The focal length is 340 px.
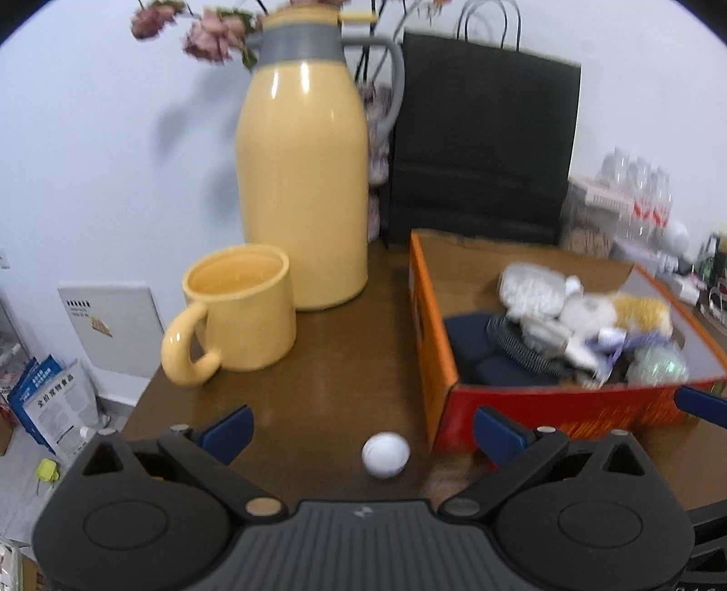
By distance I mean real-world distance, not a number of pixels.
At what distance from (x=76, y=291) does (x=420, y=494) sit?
1028 mm

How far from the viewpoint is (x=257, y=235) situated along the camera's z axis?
0.311 meters

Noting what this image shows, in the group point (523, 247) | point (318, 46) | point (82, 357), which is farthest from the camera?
point (82, 357)

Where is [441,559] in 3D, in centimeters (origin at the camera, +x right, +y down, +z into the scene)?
(1.3, 3.8, 4.5)

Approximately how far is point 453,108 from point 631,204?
11.47 inches

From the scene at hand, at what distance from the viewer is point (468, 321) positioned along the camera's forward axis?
0.974ft

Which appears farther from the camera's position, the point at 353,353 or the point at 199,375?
the point at 353,353

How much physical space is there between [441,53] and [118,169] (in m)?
0.654

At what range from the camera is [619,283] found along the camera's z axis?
370mm

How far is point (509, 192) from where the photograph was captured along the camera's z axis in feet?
1.372

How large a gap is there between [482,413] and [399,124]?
0.395 meters

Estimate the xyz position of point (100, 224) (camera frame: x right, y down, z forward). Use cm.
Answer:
(-62.8, -24.7, 59.2)

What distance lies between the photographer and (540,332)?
0.248 metres

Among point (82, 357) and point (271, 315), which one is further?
point (82, 357)

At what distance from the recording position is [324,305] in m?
0.352

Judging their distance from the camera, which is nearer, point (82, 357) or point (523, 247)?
point (523, 247)

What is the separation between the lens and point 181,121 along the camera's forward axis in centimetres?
46.8

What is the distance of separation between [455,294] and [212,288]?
0.263m

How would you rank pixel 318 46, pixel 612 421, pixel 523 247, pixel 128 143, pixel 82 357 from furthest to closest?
pixel 82 357 → pixel 128 143 → pixel 523 247 → pixel 318 46 → pixel 612 421

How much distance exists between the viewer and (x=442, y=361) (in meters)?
0.192

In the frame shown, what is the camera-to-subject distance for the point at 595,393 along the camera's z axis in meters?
0.173

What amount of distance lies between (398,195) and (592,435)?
376 mm

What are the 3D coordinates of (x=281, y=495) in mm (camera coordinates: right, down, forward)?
(-53, 107, 193)
